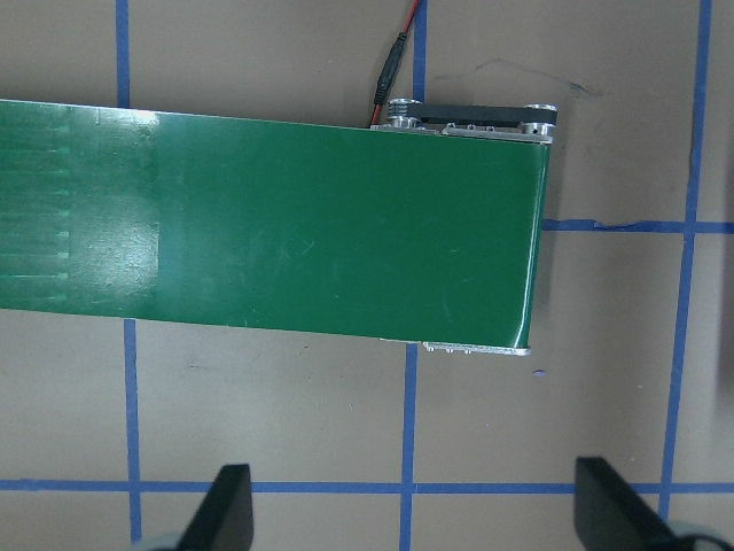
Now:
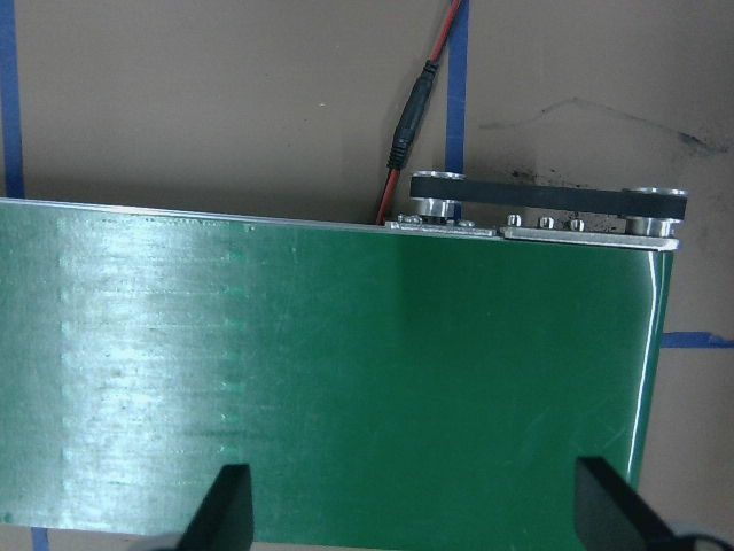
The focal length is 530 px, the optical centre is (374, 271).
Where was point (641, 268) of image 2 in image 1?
[529, 154]
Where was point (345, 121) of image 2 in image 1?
[346, 72]
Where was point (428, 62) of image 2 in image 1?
[400, 33]
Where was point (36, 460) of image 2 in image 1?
[148, 276]
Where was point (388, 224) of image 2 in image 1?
[371, 127]
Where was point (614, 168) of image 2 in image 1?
[525, 105]
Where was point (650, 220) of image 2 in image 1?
[535, 125]
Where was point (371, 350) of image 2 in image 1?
[361, 206]
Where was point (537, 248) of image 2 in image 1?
[462, 140]
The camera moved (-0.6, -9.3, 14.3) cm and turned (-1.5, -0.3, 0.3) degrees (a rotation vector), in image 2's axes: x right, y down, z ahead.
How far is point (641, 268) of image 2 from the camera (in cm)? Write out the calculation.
In image 1: (529, 154)
Lens distortion: small
Without the rotation = (529, 154) rotated by (1.5, 0.3, -0.3) degrees = (532, 138)
Parallax in y = 138 - 268 = -130 px
Pixels from centre = 138 - 271 = -133 px
Depth = (focal length * move down - pixels from centre * move ahead) / parallax = (530 * (-9.3) - (-133) * 14.3) / (-130) = (-4929 - (-1901.9)) / (-130) = -3027.1 / (-130) = 23.3 cm
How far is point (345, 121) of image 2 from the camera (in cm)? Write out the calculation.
In image 1: (346, 72)
Lens distortion: small
Without the rotation = (346, 72) rotated by (1.5, 0.3, -0.3) degrees = (347, 56)
Parallax in y = 56 - 121 = -65 px
Pixels from centre = 56 - 271 = -215 px
Depth = (focal length * move down - pixels from centre * move ahead) / parallax = (530 * (-9.3) - (-215) * 14.3) / (-65) = (-4929 - (-3074.5)) / (-65) = -1854.5 / (-65) = 28.5 cm
